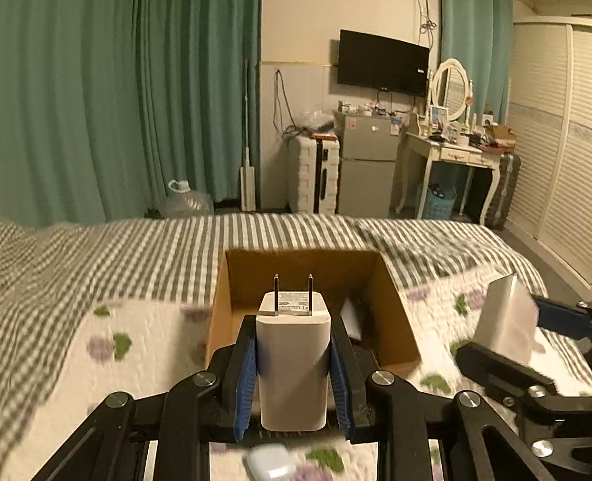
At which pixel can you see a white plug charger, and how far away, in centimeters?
(294,362), 9.9 centimeters

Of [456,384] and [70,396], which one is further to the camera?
[456,384]

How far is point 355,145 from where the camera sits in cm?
179.9

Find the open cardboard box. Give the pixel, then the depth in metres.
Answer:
[354, 277], 0.426 metres

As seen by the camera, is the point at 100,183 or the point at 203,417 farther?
the point at 100,183

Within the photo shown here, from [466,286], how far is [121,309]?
58.1 centimetres

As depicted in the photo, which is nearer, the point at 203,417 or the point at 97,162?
the point at 203,417

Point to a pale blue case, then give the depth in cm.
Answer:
(269, 471), 23.6 cm

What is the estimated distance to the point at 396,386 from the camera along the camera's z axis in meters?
0.075

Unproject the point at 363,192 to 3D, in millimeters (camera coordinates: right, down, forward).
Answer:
(469, -337, 1976)

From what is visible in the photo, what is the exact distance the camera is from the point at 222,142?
212.5 cm

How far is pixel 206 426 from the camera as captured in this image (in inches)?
2.52

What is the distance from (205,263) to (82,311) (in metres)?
0.230

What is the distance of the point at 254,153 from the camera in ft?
7.121

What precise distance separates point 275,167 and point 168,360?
202.6 centimetres

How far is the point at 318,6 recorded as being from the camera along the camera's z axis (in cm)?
163.3

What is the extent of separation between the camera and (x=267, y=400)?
102 millimetres

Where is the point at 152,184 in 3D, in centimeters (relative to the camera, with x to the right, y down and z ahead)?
(-114.0, -45.5, 211.0)

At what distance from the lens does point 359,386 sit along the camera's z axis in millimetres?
79

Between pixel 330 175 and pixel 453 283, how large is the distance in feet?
4.849
